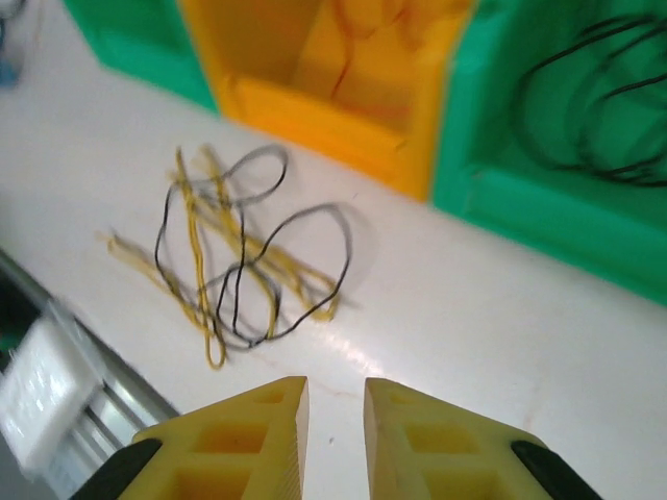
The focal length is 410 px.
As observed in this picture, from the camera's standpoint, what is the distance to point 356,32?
211 mm

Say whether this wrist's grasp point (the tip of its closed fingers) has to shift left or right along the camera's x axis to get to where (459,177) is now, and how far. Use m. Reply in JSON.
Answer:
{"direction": "right", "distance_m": 0.043}

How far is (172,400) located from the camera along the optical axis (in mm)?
278

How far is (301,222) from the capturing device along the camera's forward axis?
231mm

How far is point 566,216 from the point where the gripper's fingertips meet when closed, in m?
0.094

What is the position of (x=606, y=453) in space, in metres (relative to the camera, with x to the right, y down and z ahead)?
(0.111, 0.082, 0.164)

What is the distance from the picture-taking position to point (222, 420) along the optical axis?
7.1 cm

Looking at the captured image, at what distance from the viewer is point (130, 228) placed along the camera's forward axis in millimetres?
299

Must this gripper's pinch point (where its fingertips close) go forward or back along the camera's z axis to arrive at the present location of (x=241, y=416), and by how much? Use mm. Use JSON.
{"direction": "back", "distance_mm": 23}

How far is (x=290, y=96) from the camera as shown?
0.586ft

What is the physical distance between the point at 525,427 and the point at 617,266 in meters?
0.087

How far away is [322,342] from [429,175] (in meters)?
0.115

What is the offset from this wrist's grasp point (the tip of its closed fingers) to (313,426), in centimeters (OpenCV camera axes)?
(-1.2, 6.5, 13.3)

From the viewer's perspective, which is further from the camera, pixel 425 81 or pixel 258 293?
pixel 258 293

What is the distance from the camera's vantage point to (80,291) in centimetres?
32.7

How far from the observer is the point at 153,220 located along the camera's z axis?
0.943 ft

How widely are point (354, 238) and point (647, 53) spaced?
14.2cm

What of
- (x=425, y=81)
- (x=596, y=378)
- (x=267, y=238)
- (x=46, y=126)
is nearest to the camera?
(x=425, y=81)

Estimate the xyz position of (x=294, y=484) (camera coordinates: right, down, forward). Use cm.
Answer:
(-0.6, 4.0, 6.9)

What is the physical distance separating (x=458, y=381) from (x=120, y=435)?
0.846 ft

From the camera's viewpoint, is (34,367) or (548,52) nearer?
(548,52)

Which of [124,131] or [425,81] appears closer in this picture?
[425,81]

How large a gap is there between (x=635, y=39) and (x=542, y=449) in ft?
0.559

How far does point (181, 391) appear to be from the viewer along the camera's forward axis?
0.898 ft

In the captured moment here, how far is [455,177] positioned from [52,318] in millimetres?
340

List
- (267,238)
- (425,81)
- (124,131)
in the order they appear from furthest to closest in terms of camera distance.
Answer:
(124,131), (267,238), (425,81)

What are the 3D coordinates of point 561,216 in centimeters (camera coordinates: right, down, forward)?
(7.4, -1.1, 13.2)
